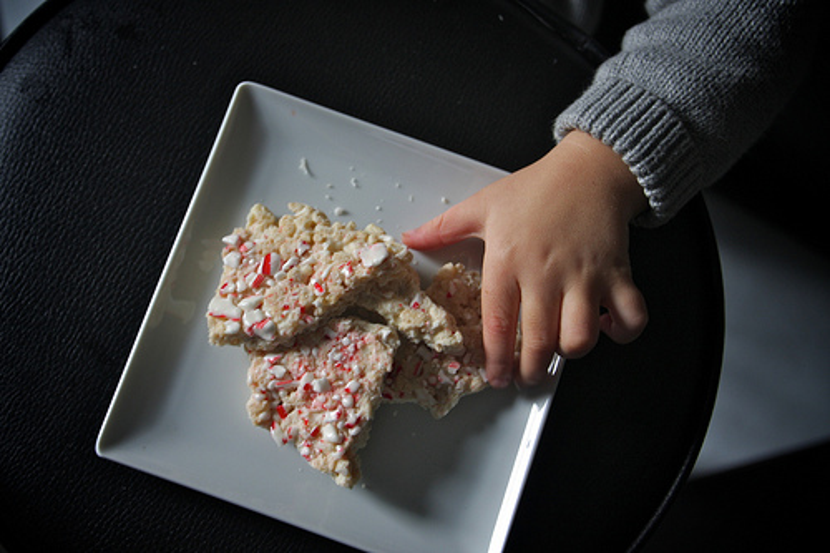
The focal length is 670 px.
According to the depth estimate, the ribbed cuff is 0.264 metres from the camera.
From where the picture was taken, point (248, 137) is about 0.285 metres away.
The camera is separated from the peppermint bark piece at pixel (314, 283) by 0.257 metres.
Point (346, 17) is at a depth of 0.298 metres.
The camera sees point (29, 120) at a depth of 0.283 metres.
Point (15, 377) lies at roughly 0.272 metres from the camera.
